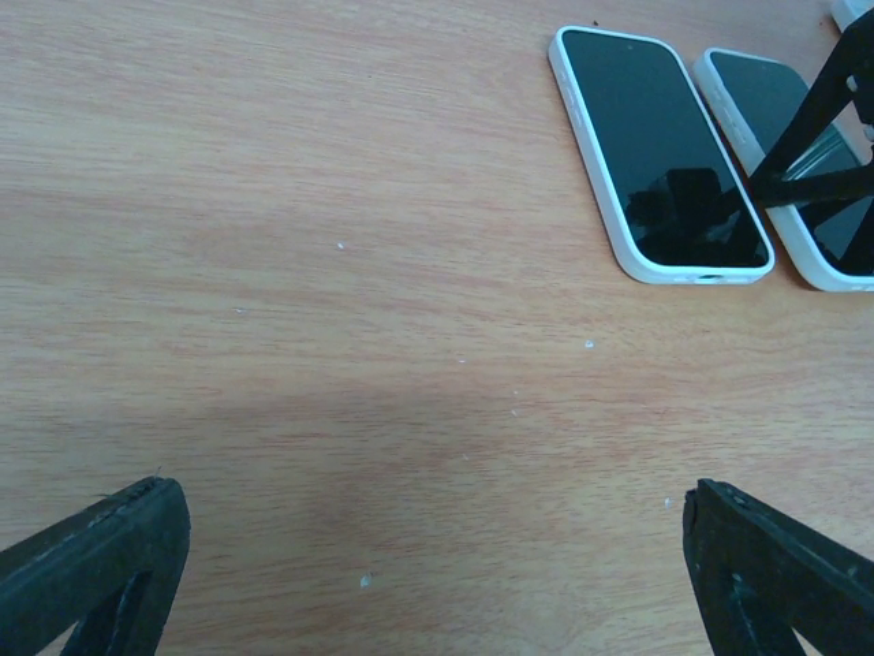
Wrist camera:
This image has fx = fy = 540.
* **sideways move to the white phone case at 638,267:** 80 millimetres to the right
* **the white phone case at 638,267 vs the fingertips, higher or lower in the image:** higher
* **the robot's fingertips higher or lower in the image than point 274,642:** higher
